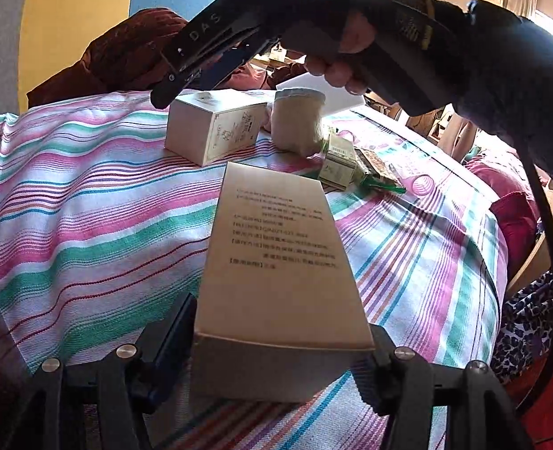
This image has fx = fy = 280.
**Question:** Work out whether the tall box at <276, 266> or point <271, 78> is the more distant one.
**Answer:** Point <271, 78>

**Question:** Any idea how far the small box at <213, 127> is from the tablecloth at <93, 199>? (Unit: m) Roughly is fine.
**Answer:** 0.11 m

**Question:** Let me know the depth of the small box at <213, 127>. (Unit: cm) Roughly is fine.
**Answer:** 21 cm

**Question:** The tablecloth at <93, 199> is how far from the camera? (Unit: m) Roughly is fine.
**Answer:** 0.15 m

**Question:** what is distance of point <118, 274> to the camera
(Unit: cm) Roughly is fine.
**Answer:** 12 cm

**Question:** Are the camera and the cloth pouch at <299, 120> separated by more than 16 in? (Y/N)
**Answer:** N

